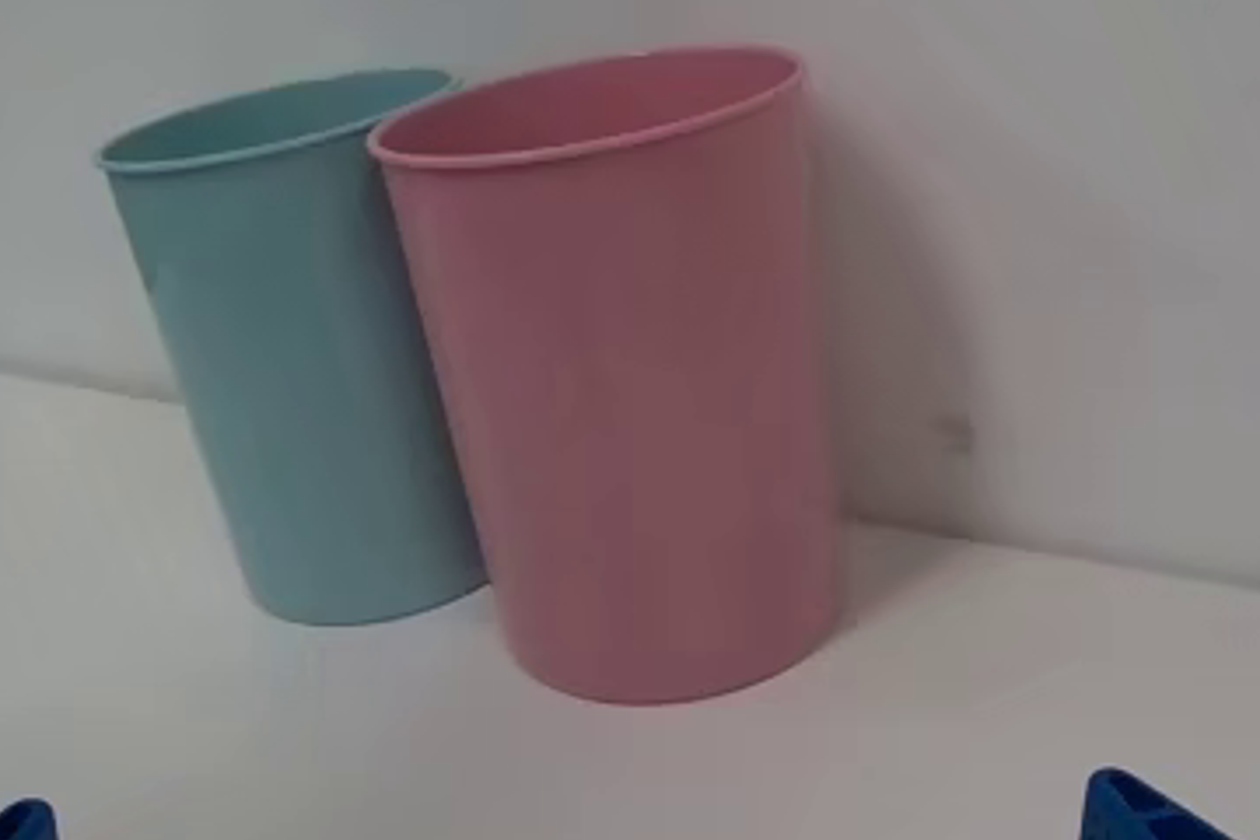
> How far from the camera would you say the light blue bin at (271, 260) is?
55.3 centimeters
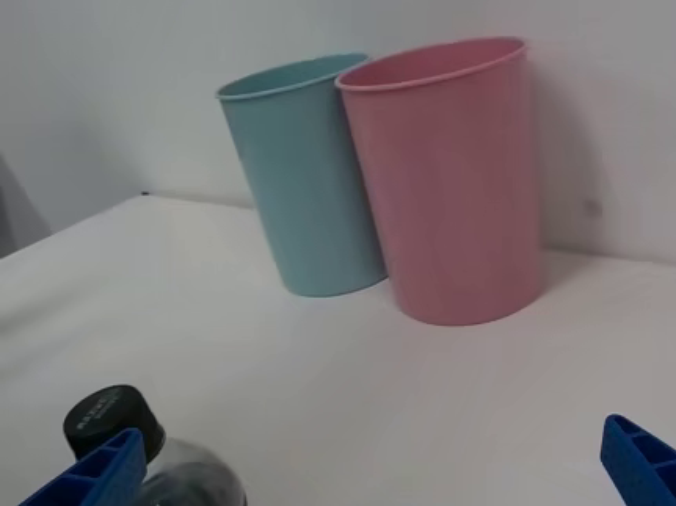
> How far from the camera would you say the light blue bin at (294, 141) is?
57.6 centimeters
